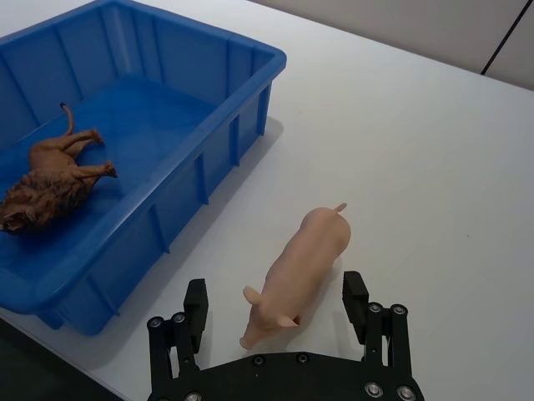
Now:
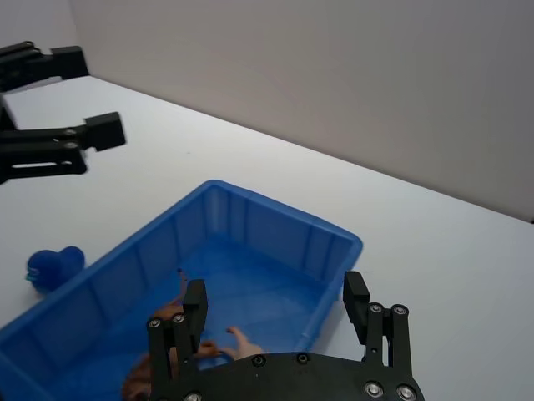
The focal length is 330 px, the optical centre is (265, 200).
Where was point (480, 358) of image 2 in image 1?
[408, 181]
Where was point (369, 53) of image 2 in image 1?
out of view
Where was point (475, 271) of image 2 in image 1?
[415, 110]
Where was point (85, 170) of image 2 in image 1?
out of view
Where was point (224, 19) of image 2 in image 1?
out of view
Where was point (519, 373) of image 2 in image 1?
[443, 191]
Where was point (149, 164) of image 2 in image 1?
[51, 12]
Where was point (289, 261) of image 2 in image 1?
[212, 98]
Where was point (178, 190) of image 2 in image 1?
hidden
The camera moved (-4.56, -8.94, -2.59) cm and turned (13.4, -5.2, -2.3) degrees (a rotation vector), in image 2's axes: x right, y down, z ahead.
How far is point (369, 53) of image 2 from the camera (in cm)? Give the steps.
In image 1: out of view, so can't triangulate
Estimated depth ≈ 46.5 cm
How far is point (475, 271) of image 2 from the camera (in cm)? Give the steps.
In image 1: (415, 110)
Lens distortion: small
Corrected for the turn = (415, 110) rotated by (-13.4, 5.2, 2.3) degrees = (449, 194)
Parallax in y = 194 - 271 = -77 px
Pixels from centre = 194 - 200 = -6 px
Depth = (focal length × move down - pixels from centre × move ahead) / parallax = (330 × (-8.94) - (-6) × (-2.59)) / (-77) = (-2950.2 - 15.54) / (-77) = -2965.74 / (-77) = 38.5 cm
